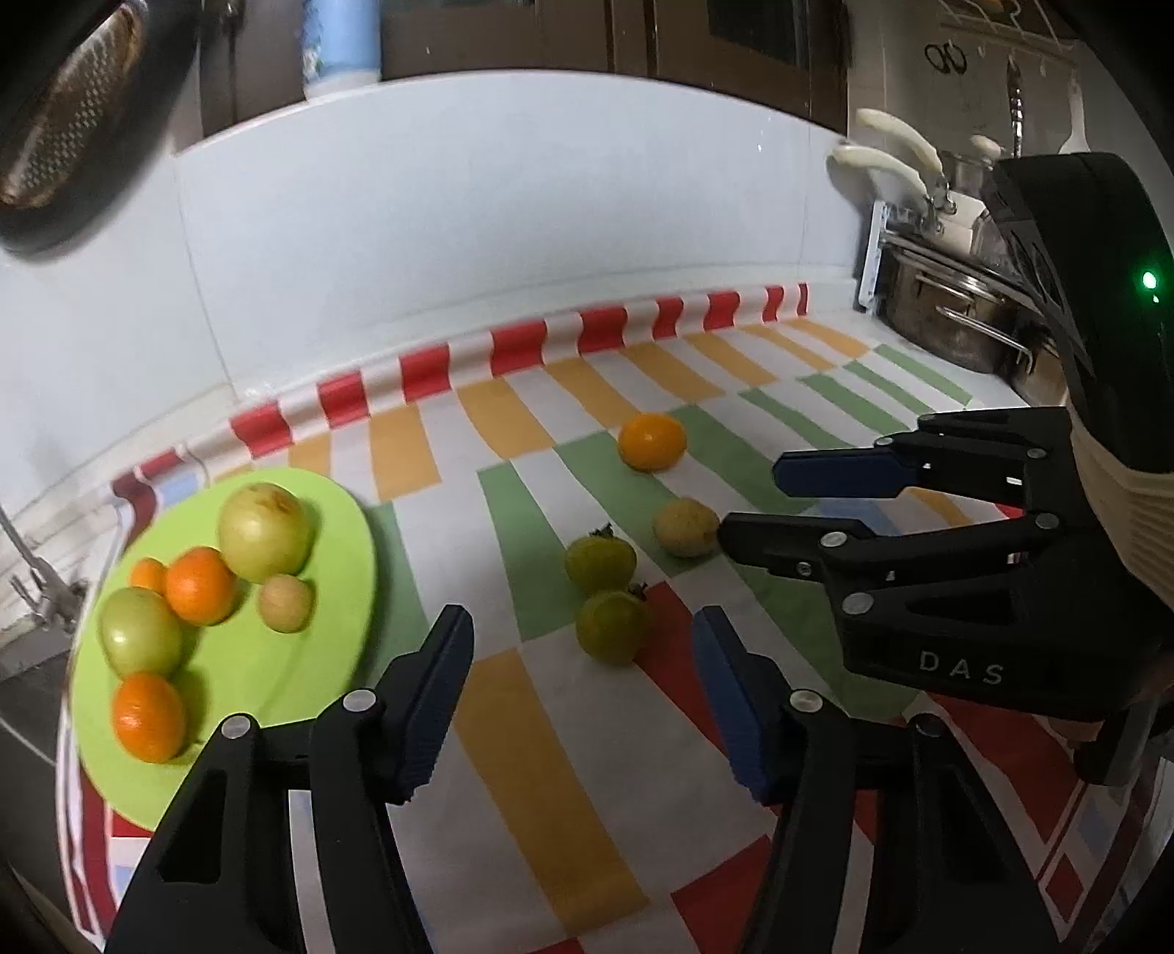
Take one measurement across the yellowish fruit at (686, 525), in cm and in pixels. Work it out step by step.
Physical span ≈ 2.7 cm
Opposite edges: (686, 497), (686, 559)
Span in pixels = 559 − 497 = 62 px
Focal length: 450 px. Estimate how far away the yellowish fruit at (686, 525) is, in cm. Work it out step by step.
Distance from the camera = focal length × physical span ÷ span in pixels = 450 × 2.7 ÷ 62 = 19.6 cm
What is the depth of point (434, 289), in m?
0.301
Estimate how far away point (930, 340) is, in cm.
41.0
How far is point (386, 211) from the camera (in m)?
0.247
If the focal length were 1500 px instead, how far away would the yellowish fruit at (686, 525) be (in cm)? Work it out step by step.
Distance from the camera = focal length × physical span ÷ span in pixels = 1500 × 2.7 ÷ 62 = 65.3 cm
